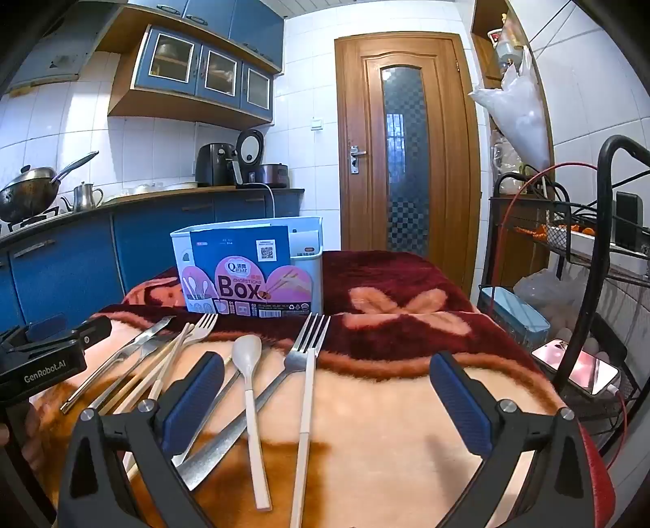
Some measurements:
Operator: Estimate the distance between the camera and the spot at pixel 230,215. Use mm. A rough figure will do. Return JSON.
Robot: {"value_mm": 1042}
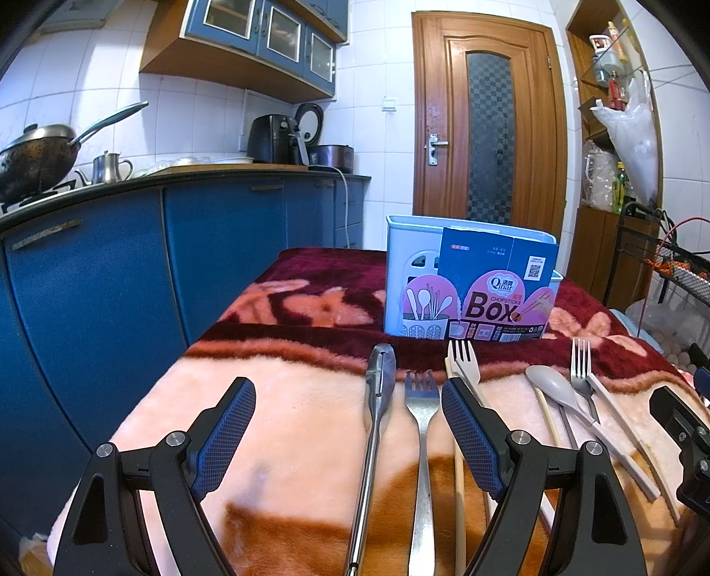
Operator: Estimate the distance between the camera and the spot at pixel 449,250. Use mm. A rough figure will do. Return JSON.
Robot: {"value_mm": 224}
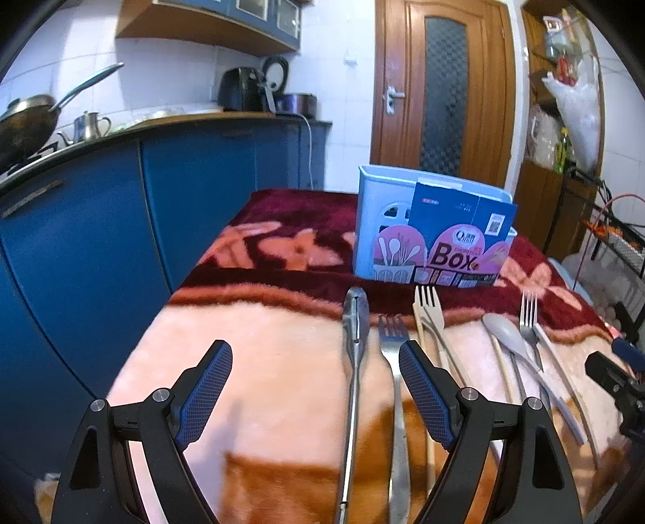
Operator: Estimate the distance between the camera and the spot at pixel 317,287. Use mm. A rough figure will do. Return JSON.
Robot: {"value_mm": 237}
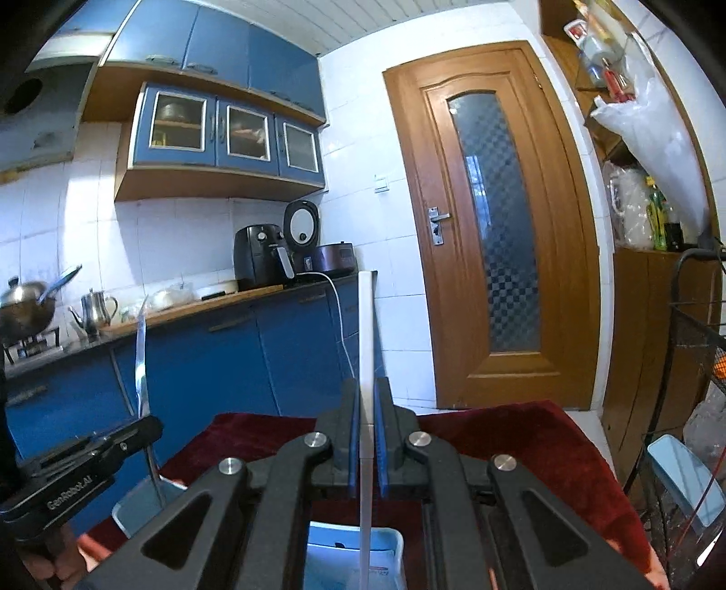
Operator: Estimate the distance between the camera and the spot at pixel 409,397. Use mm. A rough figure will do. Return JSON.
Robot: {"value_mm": 1531}
